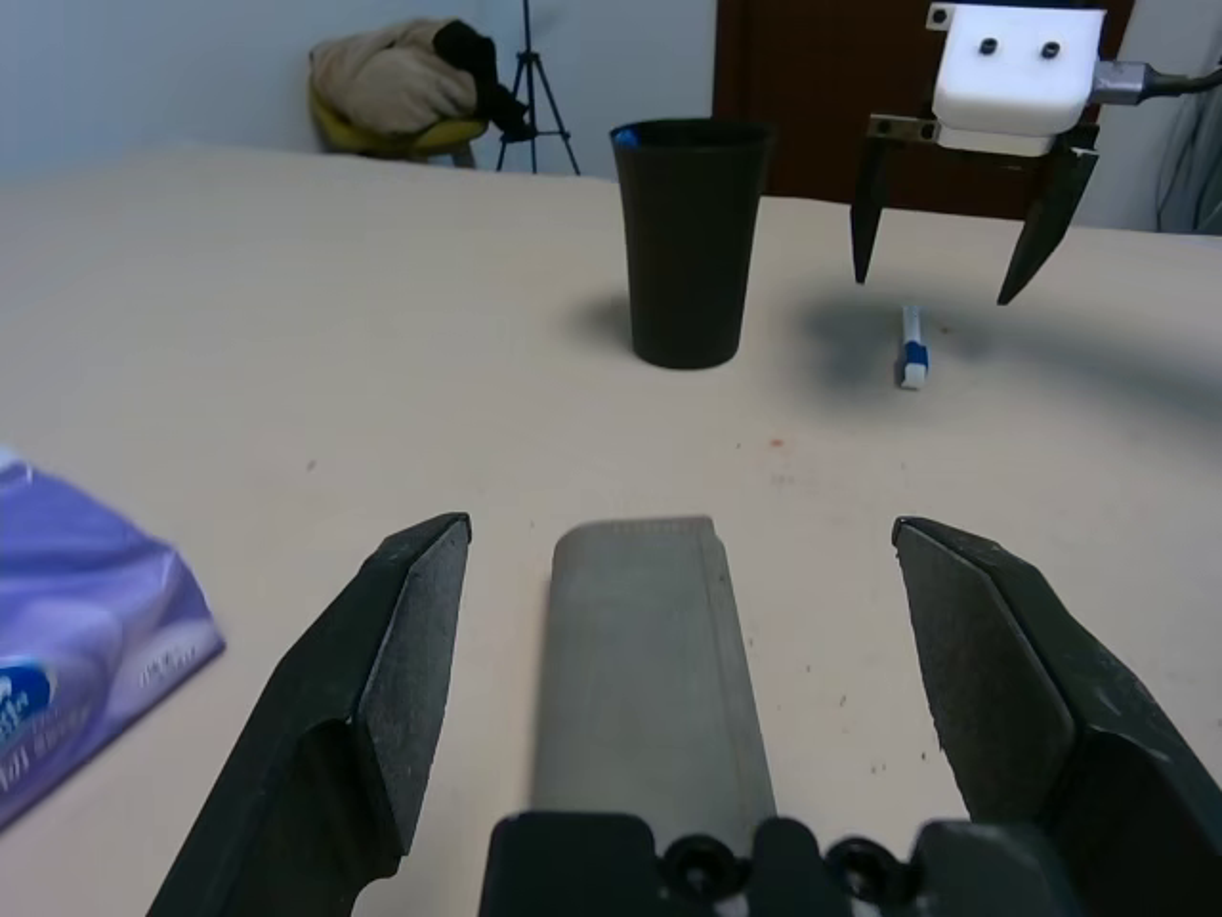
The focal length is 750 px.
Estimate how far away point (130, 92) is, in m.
1.31
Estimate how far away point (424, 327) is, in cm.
45.8
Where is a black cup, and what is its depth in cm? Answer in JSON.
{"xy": [694, 176], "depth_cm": 33.6}
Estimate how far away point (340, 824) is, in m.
0.08
